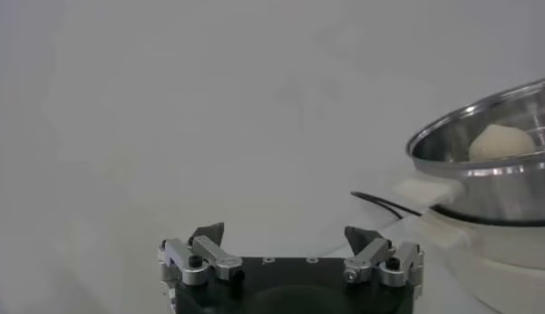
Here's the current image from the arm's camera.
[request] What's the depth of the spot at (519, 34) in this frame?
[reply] 68.3 cm
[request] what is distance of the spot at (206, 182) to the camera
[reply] 59.6 cm
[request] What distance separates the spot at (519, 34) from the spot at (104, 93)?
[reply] 88.7 cm
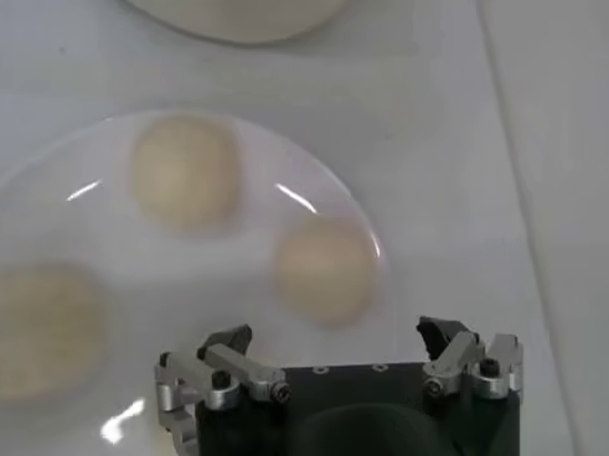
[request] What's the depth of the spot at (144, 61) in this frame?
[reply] 32.5 cm
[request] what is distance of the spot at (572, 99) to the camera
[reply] 46.1 cm
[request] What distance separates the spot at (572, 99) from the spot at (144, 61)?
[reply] 45.4 cm
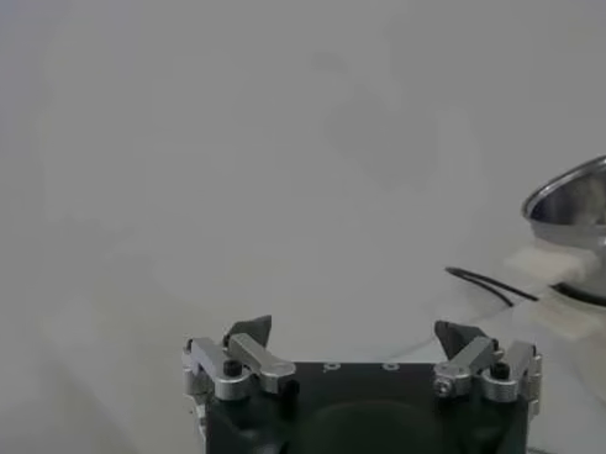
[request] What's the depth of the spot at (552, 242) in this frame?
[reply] 35.8 cm
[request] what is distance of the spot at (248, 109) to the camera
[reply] 58.8 cm
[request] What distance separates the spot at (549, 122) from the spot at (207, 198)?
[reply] 55.5 cm
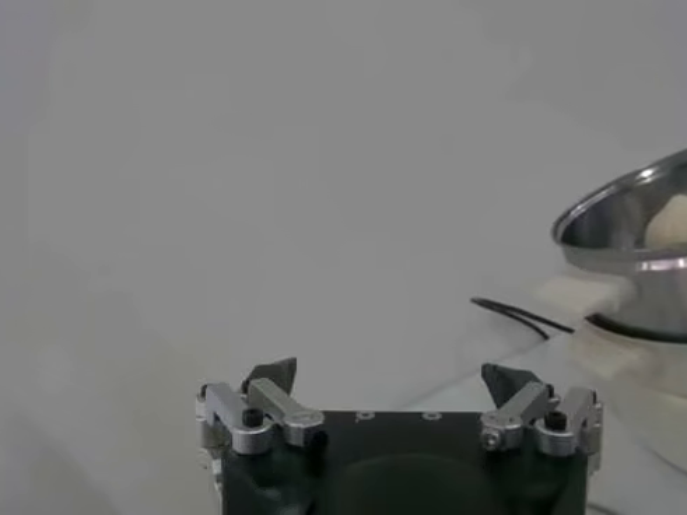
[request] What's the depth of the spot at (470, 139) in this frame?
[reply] 63.3 cm
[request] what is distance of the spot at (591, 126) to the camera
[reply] 65.6 cm
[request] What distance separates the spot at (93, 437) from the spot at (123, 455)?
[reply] 4.4 cm
